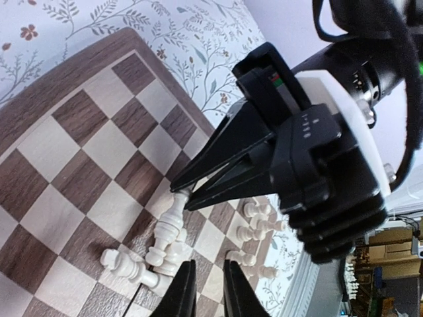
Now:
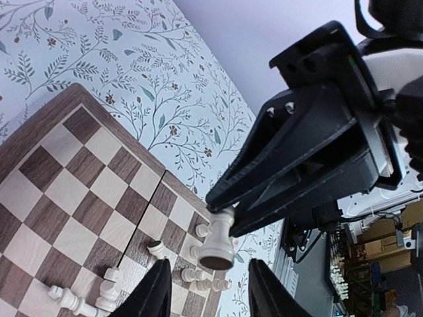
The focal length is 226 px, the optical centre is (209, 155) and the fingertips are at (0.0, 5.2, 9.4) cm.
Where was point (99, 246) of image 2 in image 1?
[143, 218]
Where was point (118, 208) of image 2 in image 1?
[169, 175]
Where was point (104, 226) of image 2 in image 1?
[151, 195]
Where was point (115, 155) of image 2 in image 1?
[169, 113]
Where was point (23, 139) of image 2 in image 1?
[61, 78]
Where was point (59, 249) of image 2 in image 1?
[94, 220]
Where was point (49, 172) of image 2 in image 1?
[90, 122]
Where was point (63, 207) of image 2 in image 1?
[104, 168]
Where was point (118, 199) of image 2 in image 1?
[170, 164]
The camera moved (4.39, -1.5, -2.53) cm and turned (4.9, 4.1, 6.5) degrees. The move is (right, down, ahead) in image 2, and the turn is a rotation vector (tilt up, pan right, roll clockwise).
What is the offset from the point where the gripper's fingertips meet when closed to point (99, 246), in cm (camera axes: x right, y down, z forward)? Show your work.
In image 1: (143, 218)
Lens distortion: too large to triangulate
Depth by eye: about 16.7 cm
Right of the camera: about -9.5 cm
Down from the camera: about 7.8 cm
Offset = (right, down, depth) - fingertips = (-9.5, 7.8, 16.7) - (0.0, 5.2, 9.4) = (-9.5, 2.6, 7.3) cm
Would closing now pinch that exact spot? no
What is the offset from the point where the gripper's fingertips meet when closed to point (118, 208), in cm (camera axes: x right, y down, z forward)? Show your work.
In image 1: (169, 175)
Lens distortion: too large to triangulate
Depth by eye: about 19.5 cm
Right of the camera: about -8.5 cm
Down from the camera: about 5.0 cm
Offset = (right, down, depth) - fingertips = (-8.5, 5.0, 19.5) - (0.0, 5.2, 9.4) = (-8.5, -0.2, 10.1) cm
Would closing now pinch that exact spot? no
